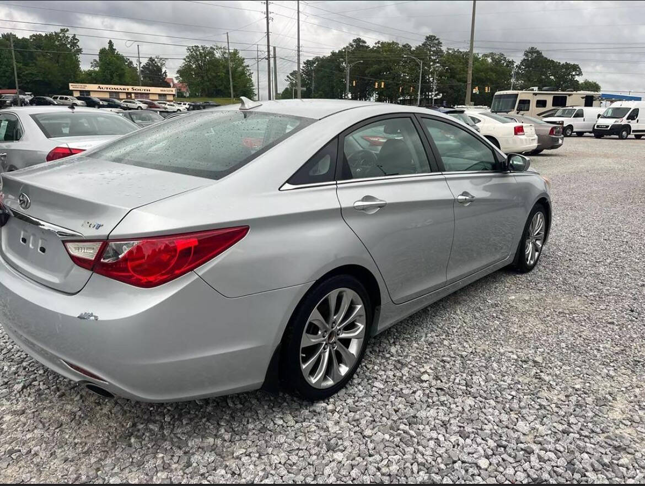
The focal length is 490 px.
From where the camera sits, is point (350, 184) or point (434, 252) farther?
point (434, 252)

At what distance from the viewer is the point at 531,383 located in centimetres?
282

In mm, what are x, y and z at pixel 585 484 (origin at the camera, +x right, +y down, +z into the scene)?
(1114, 1023, 2062)

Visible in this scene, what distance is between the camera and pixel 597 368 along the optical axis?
119 inches

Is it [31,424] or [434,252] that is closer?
[31,424]

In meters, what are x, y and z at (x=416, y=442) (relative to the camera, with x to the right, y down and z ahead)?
(0.44, 0.94, 2.30)

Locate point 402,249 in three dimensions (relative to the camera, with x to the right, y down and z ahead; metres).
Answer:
(0.46, 0.04, 2.84)

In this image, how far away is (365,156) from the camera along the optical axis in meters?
2.82

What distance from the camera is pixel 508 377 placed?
2881 millimetres

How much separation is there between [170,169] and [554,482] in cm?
222

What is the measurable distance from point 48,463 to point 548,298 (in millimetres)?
3724

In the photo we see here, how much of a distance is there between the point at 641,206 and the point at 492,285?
5686 millimetres

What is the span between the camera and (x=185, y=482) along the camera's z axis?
79.9 inches

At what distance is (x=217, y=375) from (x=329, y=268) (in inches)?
27.8

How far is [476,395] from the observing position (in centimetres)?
269

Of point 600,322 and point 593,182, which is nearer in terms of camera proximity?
point 600,322

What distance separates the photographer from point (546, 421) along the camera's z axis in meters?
2.47

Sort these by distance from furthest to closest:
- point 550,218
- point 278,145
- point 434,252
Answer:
point 550,218, point 434,252, point 278,145

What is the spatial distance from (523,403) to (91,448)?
2.17m

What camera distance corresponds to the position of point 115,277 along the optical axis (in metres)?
1.89

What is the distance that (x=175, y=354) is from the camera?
1938 mm

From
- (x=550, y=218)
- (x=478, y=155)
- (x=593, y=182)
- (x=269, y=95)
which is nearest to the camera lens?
(x=478, y=155)

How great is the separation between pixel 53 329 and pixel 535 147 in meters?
15.4
